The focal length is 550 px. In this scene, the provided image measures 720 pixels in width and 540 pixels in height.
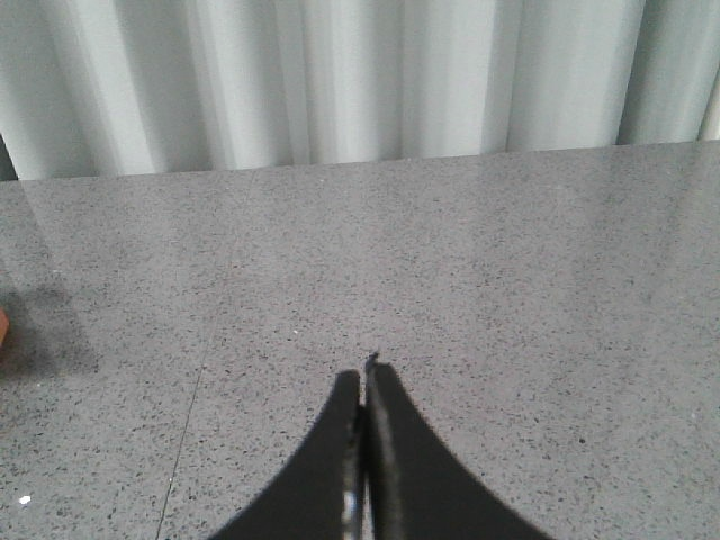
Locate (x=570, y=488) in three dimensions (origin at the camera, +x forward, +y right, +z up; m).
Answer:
(0.301, 0.116, -0.125)

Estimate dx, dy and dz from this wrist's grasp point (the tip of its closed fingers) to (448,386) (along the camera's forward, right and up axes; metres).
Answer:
(0.247, 0.057, -0.053)

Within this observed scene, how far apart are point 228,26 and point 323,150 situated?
17.4 cm

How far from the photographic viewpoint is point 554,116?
0.674m

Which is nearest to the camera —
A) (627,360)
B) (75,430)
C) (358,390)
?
(358,390)

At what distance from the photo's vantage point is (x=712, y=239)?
49.8cm

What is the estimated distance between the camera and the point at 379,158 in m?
0.679

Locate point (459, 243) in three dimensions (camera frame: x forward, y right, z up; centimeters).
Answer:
(50.7, 9.5, 1.2)

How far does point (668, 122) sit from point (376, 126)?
1.180ft

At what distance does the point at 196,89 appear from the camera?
0.644m

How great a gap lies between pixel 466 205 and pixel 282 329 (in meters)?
0.249

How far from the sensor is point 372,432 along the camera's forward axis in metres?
0.089

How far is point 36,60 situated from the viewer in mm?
605

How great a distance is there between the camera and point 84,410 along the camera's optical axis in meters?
0.359

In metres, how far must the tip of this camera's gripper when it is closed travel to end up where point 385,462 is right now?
0.037

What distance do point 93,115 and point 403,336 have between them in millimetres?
469

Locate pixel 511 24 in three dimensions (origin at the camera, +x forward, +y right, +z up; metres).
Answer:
(0.605, 0.168, 0.252)

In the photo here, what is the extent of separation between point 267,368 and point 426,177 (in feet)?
1.068

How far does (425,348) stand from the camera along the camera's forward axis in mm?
394

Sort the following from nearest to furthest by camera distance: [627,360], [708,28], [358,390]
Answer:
1. [358,390]
2. [627,360]
3. [708,28]

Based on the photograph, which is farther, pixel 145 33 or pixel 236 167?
pixel 236 167

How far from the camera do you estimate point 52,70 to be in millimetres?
618

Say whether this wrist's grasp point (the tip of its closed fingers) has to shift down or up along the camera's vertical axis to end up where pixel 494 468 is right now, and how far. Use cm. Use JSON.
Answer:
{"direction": "down", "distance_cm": 8.7}

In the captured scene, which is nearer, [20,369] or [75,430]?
[75,430]

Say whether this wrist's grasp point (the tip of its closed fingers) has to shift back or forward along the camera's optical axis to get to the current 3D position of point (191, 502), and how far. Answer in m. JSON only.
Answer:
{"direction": "forward", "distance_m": 0.186}

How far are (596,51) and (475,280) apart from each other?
0.344 metres

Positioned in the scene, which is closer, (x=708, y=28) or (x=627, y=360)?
(x=627, y=360)
